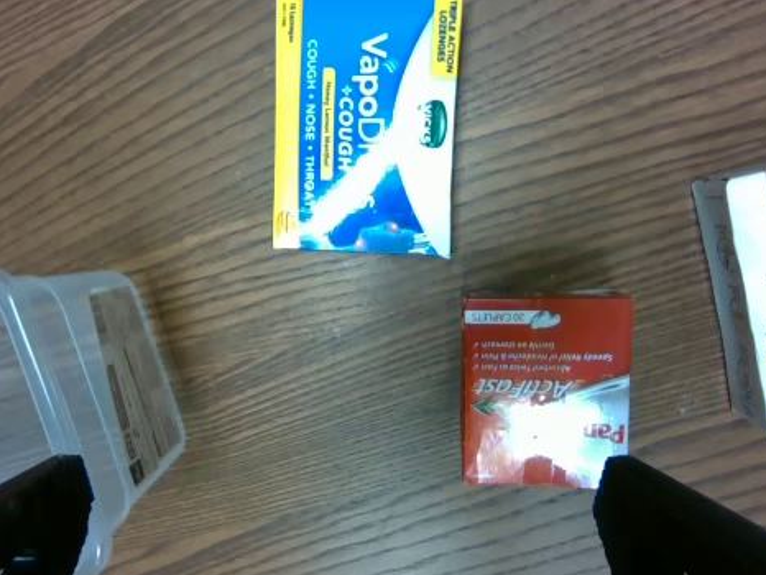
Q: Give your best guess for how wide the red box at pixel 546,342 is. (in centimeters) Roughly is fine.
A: 7 cm
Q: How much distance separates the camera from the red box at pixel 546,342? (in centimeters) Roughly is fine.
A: 23 cm
